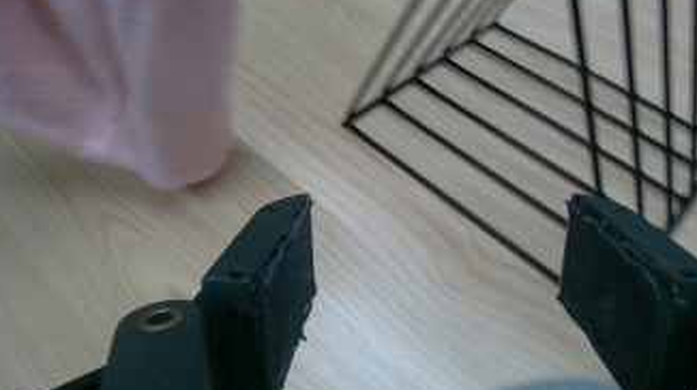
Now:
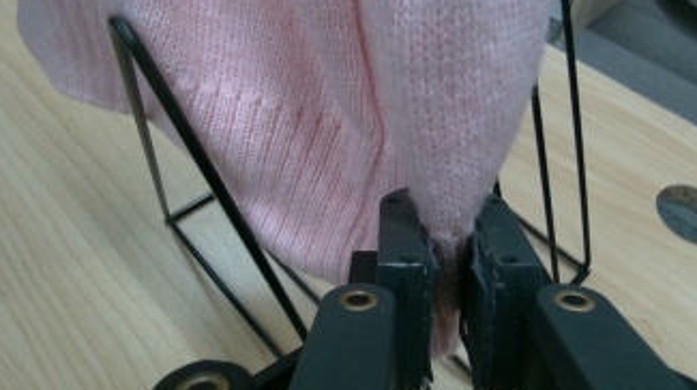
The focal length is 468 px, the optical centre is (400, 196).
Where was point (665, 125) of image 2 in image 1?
out of view
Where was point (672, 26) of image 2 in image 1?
out of view
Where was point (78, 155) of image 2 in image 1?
[243, 76]
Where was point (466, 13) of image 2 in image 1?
out of view
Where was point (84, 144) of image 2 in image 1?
[246, 68]
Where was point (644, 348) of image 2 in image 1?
on the gripper
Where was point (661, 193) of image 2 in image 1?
out of view
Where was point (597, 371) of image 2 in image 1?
on the gripper
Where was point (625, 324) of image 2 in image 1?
on the gripper
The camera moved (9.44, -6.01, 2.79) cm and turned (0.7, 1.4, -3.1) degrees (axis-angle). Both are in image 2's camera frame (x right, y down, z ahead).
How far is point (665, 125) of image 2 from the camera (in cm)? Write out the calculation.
In image 1: out of view, so can't triangulate
Depth by eye ≈ 35.3 cm
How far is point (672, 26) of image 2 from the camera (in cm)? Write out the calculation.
In image 1: out of view, so can't triangulate
Depth by eye ≈ 151.4 cm
